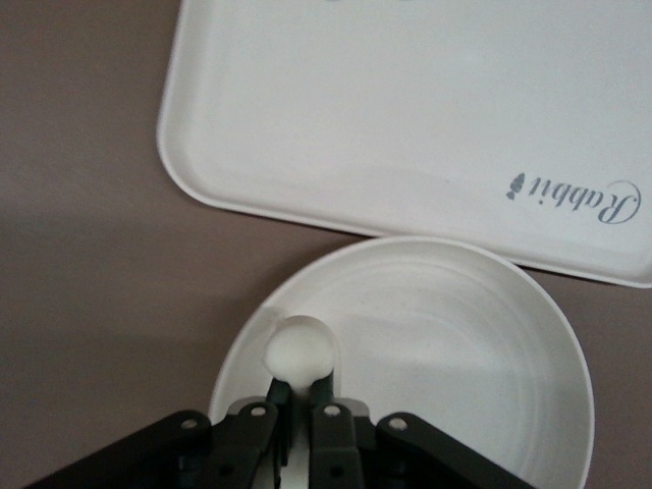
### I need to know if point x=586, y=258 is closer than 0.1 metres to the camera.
No

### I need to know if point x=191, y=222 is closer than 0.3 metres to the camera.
Yes

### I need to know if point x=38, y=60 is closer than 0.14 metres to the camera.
No

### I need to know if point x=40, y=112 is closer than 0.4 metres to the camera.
Yes

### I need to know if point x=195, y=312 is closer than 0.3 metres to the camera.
Yes

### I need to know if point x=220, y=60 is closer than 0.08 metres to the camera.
No

